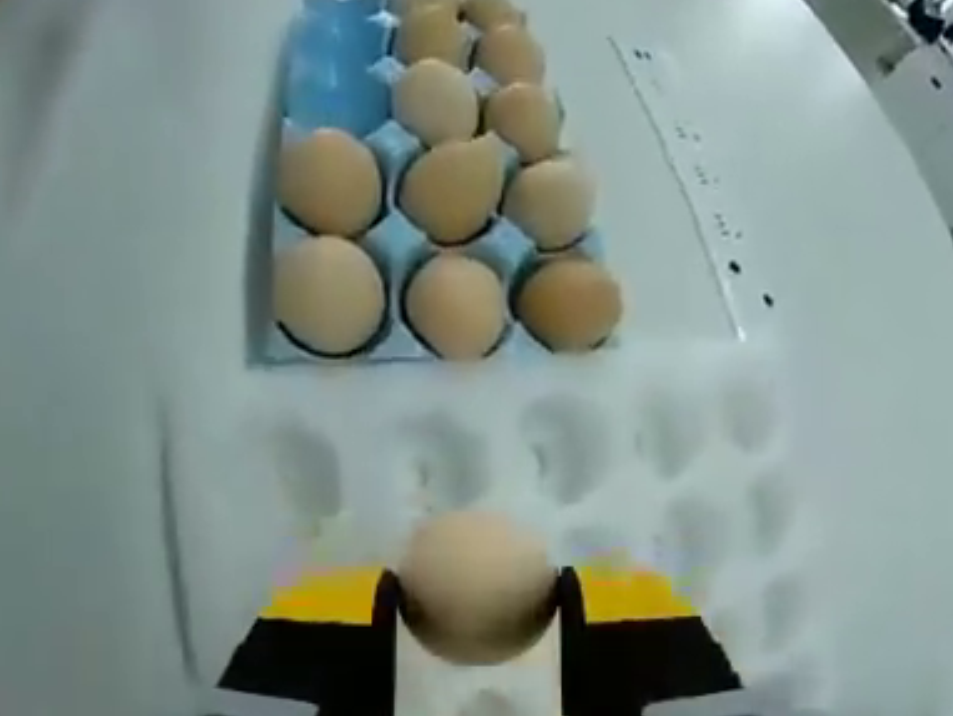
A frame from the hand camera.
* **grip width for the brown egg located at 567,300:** 4.0 cm
